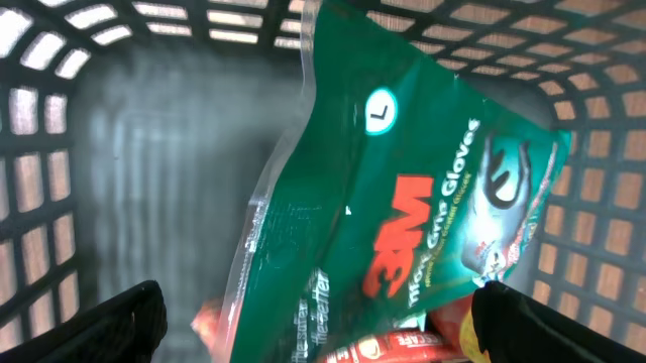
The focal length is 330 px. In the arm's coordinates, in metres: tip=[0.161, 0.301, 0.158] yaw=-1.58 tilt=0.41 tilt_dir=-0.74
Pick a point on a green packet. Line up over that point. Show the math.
Green packet: pixel (396, 210)
Going straight down, the gripper lands at: (305, 270)
Error right in the picture ≈ 0.042 m
Error up in the picture ≈ 0.015 m
Picture right, in the arm's axes = (cos(yaw), sin(yaw)) = (cos(-1.58), sin(-1.58)) = (-0.009, -1.000)
Picture up, in the arm's axes = (-sin(yaw), cos(yaw)) = (1.000, -0.009)
Move = error right · picture right + error up · picture up = 0.042 · (-0.009, -1.000) + 0.015 · (1.000, -0.009) = (0.015, -0.042) m
New position = tip + move = (0.161, 0.301) + (0.015, -0.042) = (0.176, 0.259) m
Length of the move = √(0.015² + (-0.042)²) = 0.045 m
Lined up before moving (within 0.02 m)? 0.045 ≥ 0.02, so no
